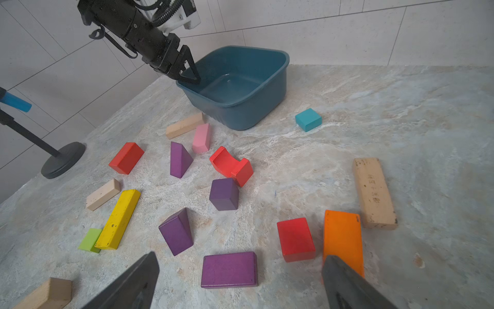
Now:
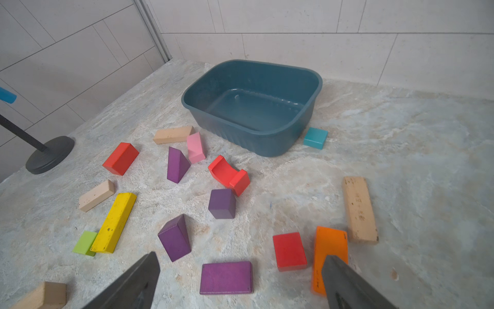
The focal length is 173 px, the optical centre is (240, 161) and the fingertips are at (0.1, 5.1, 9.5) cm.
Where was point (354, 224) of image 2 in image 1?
[368, 207]
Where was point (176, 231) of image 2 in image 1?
[177, 224]
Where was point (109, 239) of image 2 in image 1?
[112, 235]
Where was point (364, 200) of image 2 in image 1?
[378, 181]
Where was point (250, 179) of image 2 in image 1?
[253, 169]
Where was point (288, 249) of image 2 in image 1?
[294, 237]
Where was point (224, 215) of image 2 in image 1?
[227, 206]
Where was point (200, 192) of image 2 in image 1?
[202, 186]
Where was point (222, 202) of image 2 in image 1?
[223, 192]
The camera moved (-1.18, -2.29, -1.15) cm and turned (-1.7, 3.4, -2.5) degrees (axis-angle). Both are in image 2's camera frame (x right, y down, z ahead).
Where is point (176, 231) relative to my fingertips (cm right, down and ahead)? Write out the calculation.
Match in image 1: (177, 224)
Lens distortion: small
With the camera's turn undone = (177, 224) rotated by (1.7, -3.4, 2.5) degrees = (163, 217)
Parallax in y = 217 - 231 = -14 px
Pixels from centre = 217 - 161 = 56 px
Depth = (focal length * move down - pixels from centre * move ahead) / parallax = (173 * (-2.29) - 56 * (-1.15)) / (-14) = (-396.17 - (-64.4)) / (-14) = -331.77 / (-14) = 23.7 cm
Right of the camera ~ -8.7 cm
Down from the camera ~ 9.0 cm
From the fingertips = (right, down, depth) - fingertips = (-8.7, 9.0, 23.7) - (0.1, 5.1, 9.5) = (-8.8, 3.9, 14.2) cm
Between the fingers? no
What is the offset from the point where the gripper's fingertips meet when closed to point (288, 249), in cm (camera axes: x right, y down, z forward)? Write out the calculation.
Match in image 1: (294, 237)
Lens distortion: small
With the camera's turn undone = (294, 237) rotated by (1.7, -3.4, 2.5) degrees = (279, 232)
Parallax in y = 232 - 249 = -17 px
Pixels from centre = 232 - 161 = 71 px
Depth = (focal length * move down - pixels from centre * move ahead) / parallax = (173 * (-2.29) - 71 * (-1.15)) / (-17) = (-396.17 - (-81.65)) / (-17) = -314.52 / (-17) = 18.5 cm
Right of the camera ~ 5.1 cm
Down from the camera ~ 8.8 cm
From the fingertips = (right, down, depth) - fingertips = (5.1, 8.8, 18.5) - (0.1, 5.1, 9.5) = (5.0, 3.7, 9.0) cm
Between the fingers? no
